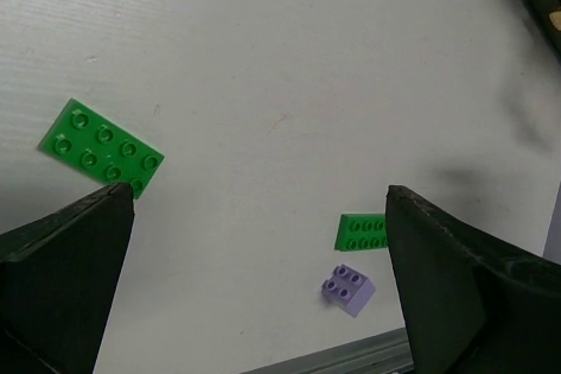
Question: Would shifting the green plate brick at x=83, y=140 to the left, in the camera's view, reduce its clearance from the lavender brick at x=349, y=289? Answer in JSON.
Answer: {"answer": "no"}

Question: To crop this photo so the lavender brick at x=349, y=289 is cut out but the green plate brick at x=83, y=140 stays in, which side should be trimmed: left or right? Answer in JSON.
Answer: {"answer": "right"}

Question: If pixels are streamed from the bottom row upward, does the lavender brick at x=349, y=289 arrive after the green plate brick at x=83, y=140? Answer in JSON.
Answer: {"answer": "no"}

